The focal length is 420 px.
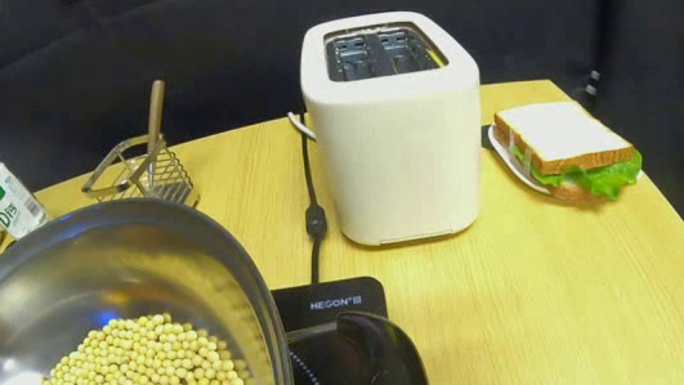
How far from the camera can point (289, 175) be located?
46.8 centimetres

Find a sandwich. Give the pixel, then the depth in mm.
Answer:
(566,147), 331 mm

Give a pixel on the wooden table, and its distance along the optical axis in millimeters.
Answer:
(602, 361), 220 millimeters

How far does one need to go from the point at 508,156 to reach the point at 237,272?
324 mm

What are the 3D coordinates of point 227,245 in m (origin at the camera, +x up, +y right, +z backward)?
(-0.024, -0.047, -0.163)

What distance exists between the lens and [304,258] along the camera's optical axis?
0.36 metres

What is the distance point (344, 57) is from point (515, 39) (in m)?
0.52

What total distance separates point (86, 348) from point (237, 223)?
230 millimetres

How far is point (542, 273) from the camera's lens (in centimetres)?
29.1

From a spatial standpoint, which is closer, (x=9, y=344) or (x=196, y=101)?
(x=9, y=344)

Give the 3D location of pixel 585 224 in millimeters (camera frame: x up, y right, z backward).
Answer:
(-24, 216, -319)

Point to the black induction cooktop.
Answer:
(330, 301)

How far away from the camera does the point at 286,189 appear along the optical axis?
449 millimetres

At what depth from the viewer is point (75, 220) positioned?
0.691ft

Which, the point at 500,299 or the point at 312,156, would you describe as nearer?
the point at 500,299

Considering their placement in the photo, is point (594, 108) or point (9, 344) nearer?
point (9, 344)

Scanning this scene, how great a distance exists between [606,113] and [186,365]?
92.0 cm

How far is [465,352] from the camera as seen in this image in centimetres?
25.3

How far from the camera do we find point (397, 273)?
32.3 centimetres

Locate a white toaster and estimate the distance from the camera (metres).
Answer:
[392, 129], 0.265 metres

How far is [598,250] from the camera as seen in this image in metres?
0.29
